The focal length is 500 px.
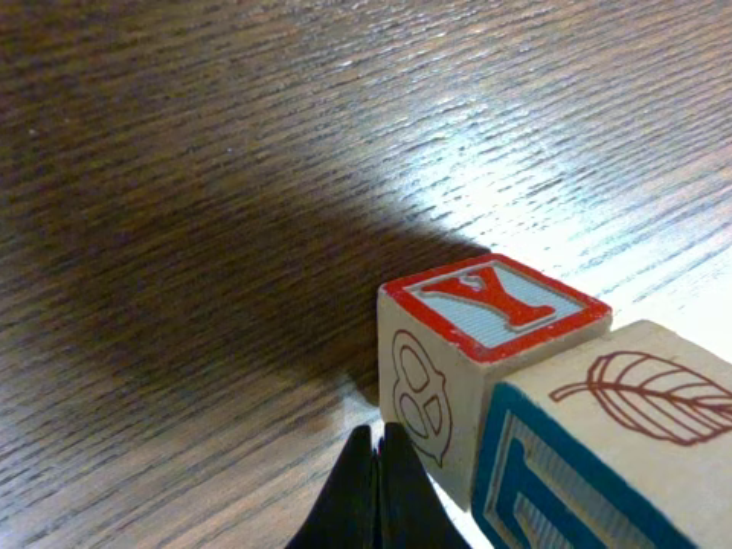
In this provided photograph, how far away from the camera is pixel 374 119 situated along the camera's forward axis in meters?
0.080

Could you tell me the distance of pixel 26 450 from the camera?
0.073 meters

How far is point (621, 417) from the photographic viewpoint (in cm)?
6.1

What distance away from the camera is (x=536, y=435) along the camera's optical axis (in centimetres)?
6.4

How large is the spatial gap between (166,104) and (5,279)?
0.030m

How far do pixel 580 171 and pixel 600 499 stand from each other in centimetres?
7.4

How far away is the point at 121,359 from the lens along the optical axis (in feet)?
0.245

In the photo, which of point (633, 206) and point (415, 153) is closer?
point (415, 153)

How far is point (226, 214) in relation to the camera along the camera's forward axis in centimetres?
7.4

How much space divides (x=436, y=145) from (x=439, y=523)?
60 millimetres

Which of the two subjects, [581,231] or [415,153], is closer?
[415,153]

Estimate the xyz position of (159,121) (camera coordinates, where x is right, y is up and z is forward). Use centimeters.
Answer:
(-2.7, 2.0, 6.6)

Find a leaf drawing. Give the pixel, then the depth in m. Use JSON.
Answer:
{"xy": [664, 403], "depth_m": 0.063}

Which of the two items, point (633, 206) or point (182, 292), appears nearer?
point (182, 292)

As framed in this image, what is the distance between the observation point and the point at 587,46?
0.095 m

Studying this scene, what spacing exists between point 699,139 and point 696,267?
1.72 inches

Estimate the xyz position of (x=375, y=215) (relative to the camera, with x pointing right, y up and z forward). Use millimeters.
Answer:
(2, 10, 87)

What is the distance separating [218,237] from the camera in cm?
7.5
